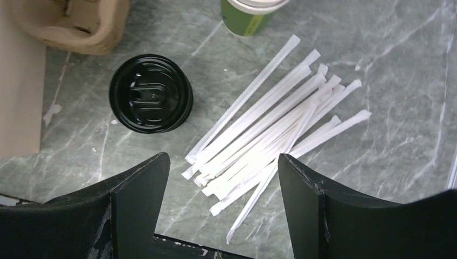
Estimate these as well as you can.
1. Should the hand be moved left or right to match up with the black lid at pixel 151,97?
Left.
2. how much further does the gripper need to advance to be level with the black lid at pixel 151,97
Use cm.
~12 cm.
